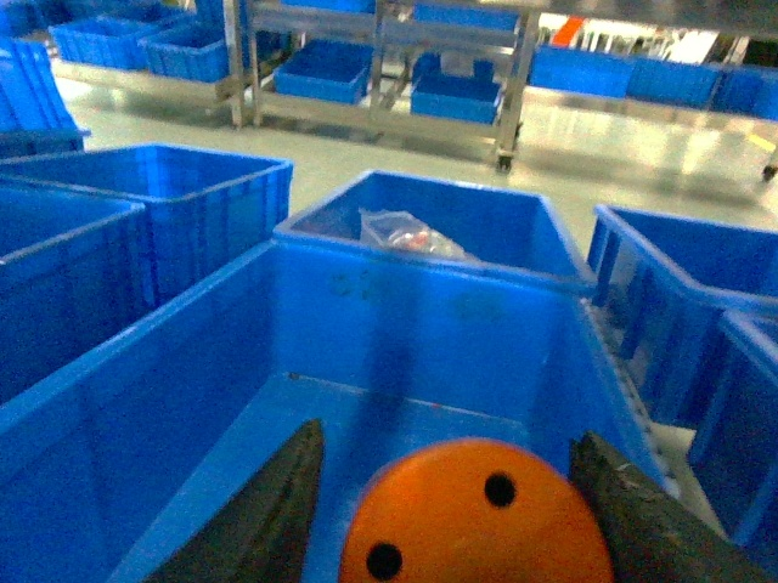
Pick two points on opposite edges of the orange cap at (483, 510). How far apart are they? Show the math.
Real size ≈ 3.9 cm
Edges: (356, 510), (590, 510)
Size in pixels = 590 - 356 = 234 px
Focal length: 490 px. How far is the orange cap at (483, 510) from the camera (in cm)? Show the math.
Depth = focal length × real size / size in pixels = 490 × 3.9 / 234 = 8.2 cm
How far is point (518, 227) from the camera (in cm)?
89.2
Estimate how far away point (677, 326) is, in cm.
52.5
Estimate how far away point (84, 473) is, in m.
0.287
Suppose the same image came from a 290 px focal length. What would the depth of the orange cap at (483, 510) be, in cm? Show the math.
Depth = focal length × real size / size in pixels = 290 × 3.9 / 234 = 4.8 cm
